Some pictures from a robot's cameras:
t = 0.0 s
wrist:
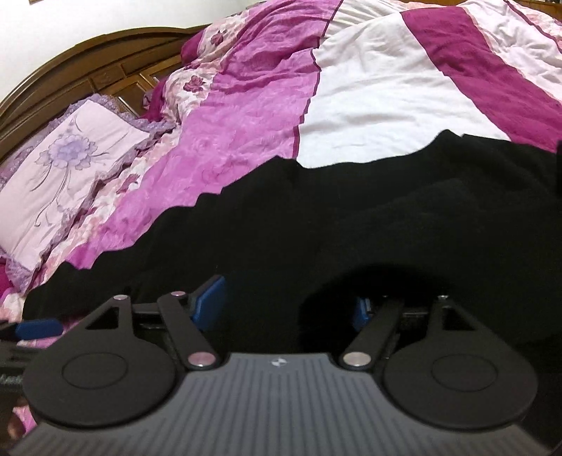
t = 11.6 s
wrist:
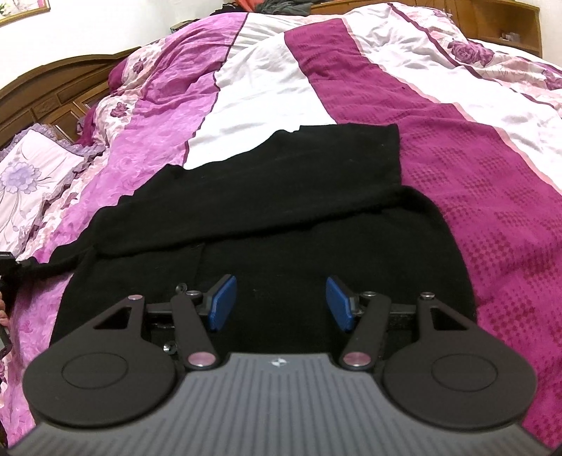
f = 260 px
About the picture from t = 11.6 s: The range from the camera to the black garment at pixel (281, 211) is 26 cm.
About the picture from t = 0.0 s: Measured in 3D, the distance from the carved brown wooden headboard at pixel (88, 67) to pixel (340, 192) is 133 cm.
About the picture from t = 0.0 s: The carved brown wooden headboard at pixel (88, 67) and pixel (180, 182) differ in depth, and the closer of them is pixel (180, 182).
